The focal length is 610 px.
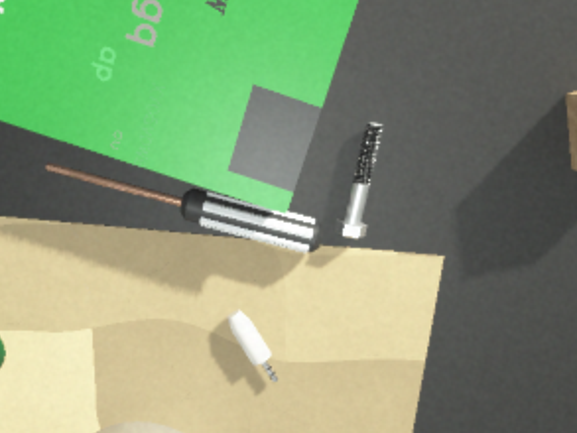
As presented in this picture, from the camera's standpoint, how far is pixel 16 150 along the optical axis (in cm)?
27.6

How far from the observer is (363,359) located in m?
0.294

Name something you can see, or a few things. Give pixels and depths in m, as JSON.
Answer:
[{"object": "plug", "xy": [251, 341], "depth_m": 0.282}, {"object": "book", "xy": [97, 20], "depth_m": 0.234}, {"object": "bolt", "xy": [359, 185], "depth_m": 0.266}, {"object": "screwdriver", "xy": [223, 213], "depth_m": 0.263}]

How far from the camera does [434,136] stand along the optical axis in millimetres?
271

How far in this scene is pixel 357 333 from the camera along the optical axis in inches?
11.47

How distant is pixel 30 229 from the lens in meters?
0.283
